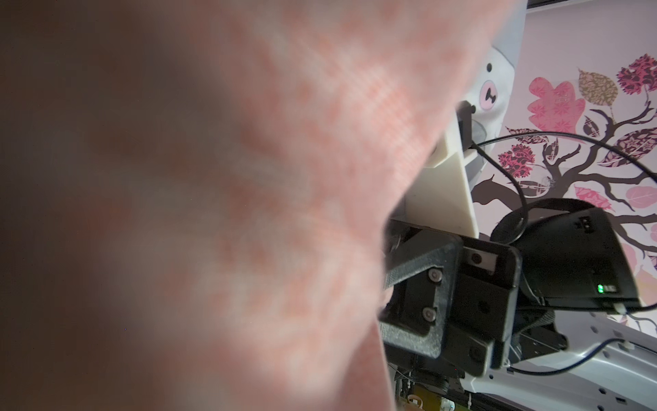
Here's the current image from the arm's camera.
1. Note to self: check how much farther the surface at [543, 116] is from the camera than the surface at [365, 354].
roughly 0.508 m
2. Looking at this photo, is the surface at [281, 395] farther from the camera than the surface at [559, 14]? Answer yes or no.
no
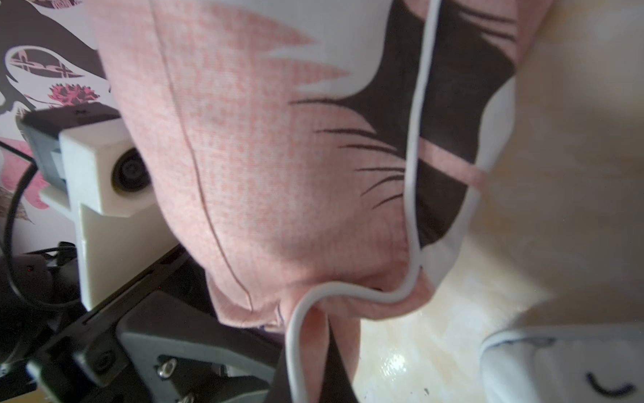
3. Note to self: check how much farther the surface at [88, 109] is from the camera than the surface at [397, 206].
roughly 0.027 m
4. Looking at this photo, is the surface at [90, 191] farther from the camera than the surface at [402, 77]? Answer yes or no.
yes
